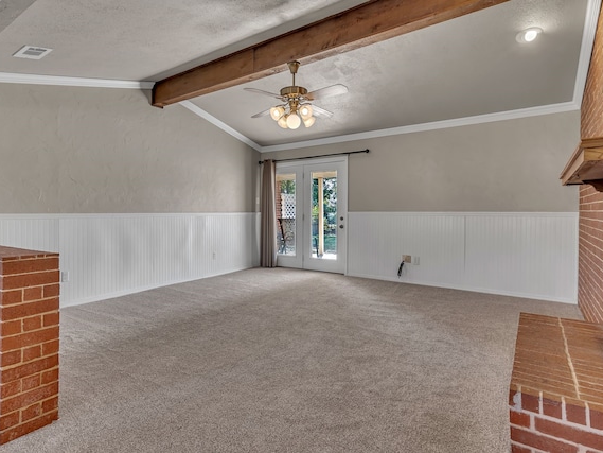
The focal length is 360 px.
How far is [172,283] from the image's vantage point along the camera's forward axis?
17.8ft

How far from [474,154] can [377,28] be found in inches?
110

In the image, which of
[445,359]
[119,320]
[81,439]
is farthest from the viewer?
[119,320]

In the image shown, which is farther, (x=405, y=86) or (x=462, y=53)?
(x=405, y=86)

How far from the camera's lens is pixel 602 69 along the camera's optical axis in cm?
284

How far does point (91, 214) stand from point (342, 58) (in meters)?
3.55

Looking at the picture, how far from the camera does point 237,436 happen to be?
5.88 feet

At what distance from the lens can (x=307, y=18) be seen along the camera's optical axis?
3274 mm

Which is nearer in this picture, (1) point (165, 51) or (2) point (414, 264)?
(1) point (165, 51)

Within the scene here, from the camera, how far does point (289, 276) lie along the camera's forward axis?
6.13 meters

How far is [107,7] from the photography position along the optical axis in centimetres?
278

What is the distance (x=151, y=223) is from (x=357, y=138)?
11.6 feet

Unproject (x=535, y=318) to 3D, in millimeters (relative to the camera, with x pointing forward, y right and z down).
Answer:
(2240, 1423, 561)

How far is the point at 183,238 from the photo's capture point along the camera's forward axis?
221 inches

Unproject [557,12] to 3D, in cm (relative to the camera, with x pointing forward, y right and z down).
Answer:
(303, 210, -176)

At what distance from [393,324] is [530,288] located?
2.35m

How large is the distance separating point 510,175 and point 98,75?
5350mm

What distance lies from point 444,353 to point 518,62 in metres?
3.06

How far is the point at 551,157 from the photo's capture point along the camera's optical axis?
4.62 m

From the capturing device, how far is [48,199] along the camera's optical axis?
410 cm

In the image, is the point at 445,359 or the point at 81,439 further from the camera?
the point at 445,359

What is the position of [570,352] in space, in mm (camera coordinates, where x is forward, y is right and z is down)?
(1735, 1264, 593)

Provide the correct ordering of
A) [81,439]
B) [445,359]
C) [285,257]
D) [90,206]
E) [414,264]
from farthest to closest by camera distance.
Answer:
[285,257]
[414,264]
[90,206]
[445,359]
[81,439]
